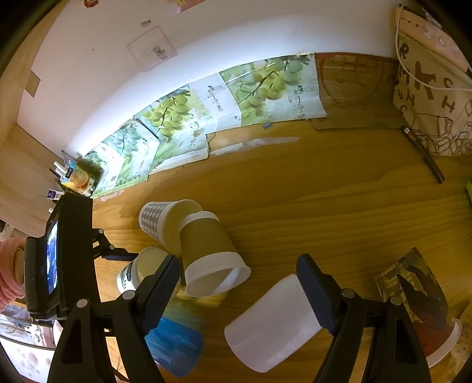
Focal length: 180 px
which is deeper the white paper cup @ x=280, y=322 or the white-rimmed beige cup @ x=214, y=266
the white-rimmed beige cup
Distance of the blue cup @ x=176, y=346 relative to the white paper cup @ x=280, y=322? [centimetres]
roughly 11.3 centimetres
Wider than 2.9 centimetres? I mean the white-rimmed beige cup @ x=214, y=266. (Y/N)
Y
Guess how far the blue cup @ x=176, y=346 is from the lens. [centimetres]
roughly 14.0 centimetres
